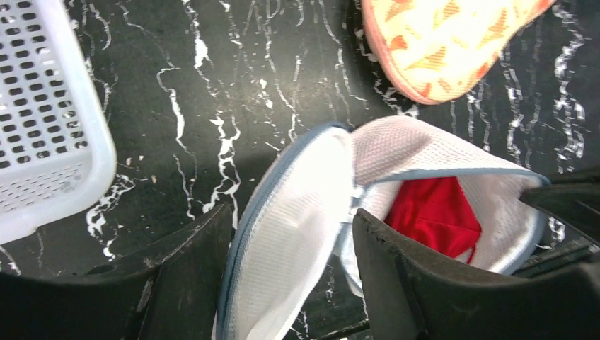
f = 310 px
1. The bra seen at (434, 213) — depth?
306mm
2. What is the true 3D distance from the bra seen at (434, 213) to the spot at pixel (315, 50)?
210mm
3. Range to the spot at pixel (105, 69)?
281mm
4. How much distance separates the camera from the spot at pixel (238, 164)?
321mm
